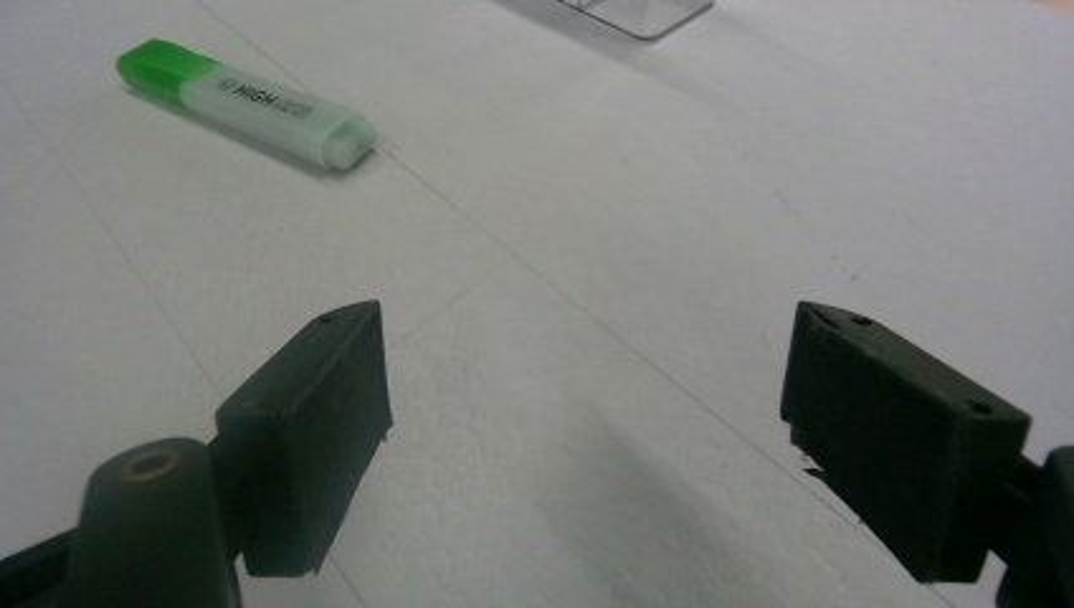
5.1 cm of clearance, enough for the highlighter pen? Write 1 for yes and 0 for no.
1
Where along the depth axis is the highlighter pen, counting from the camera? A rough figure will do. Answer in a sentence.
Its depth is about 19 cm.
